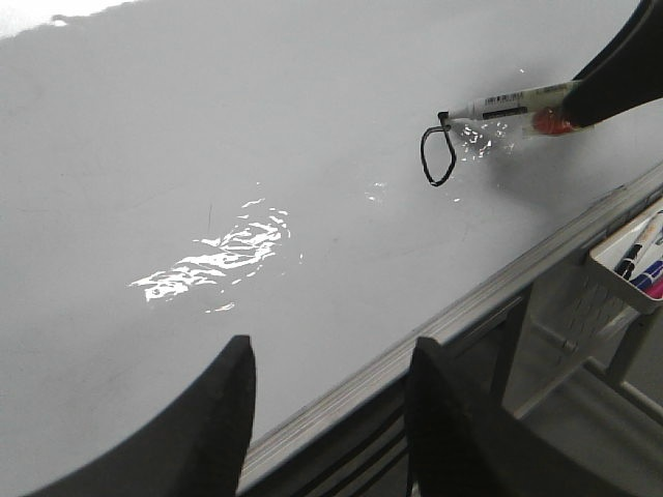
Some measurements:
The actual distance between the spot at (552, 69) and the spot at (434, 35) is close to 0.111 m.
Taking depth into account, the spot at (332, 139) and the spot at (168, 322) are 0.145 m apart.
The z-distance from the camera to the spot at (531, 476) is 0.065 m.
